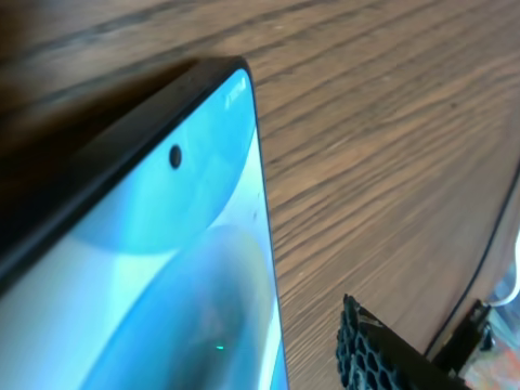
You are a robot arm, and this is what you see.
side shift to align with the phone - 0.9 inches to the left
